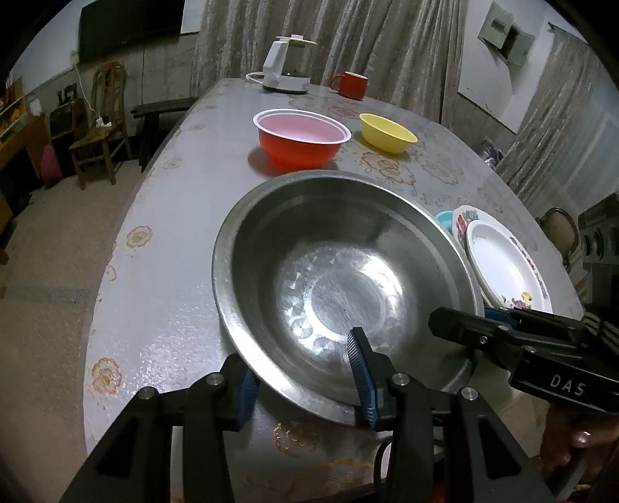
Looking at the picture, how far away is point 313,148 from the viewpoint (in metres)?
0.211

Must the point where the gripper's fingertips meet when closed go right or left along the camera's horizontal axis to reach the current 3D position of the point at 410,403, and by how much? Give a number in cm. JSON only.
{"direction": "right", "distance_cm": 3.3}

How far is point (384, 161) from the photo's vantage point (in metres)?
0.341

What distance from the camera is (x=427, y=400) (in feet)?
0.206

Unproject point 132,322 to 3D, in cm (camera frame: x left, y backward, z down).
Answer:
(12.0, -12.7, 3.6)

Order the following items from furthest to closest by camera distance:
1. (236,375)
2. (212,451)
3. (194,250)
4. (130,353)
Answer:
(194,250), (130,353), (236,375), (212,451)

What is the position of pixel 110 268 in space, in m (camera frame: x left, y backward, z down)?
(0.159, -0.143, 0.000)

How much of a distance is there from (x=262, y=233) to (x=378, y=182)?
0.340 feet

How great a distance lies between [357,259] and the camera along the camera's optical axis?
0.611 ft

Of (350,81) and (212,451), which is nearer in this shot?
(212,451)

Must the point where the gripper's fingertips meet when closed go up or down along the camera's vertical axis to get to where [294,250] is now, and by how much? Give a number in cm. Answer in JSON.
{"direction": "up", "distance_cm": 4.8}

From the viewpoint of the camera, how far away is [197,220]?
0.624 feet

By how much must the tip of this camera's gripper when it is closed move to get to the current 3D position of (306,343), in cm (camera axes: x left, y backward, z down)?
(0.0, -1.3, 1.2)

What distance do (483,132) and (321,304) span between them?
3.148 metres

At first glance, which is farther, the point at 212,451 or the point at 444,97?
the point at 444,97

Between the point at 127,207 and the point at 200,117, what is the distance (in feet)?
0.836

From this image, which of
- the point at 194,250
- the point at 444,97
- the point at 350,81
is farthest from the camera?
the point at 444,97

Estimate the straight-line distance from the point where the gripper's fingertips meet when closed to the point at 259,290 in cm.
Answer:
3.8

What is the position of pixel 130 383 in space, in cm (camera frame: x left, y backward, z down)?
(11.0, -10.4, 7.1)

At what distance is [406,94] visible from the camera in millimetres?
1417

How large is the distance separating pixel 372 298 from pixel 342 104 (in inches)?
23.56

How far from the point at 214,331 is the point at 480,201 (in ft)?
1.667

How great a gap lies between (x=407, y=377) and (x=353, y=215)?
0.449 ft

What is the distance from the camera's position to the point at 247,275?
0.132 meters

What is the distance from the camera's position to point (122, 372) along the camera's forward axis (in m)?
0.106

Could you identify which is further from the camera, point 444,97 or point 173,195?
point 444,97

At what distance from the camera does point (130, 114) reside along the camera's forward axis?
1234 millimetres
